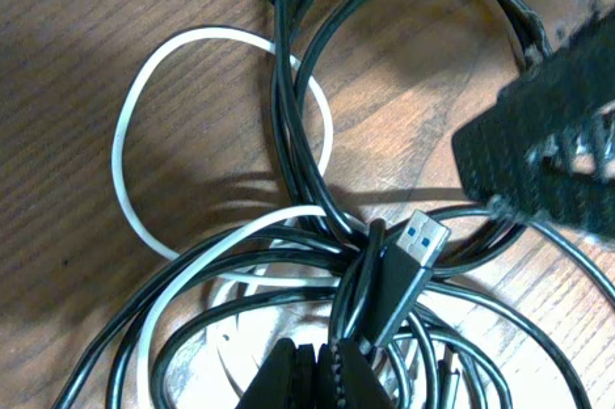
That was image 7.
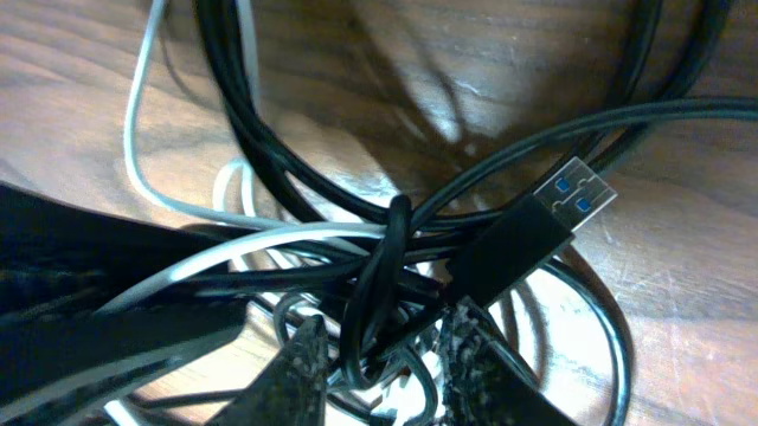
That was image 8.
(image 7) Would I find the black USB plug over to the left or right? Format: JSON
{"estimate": "right"}

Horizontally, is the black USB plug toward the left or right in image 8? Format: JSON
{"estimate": "right"}

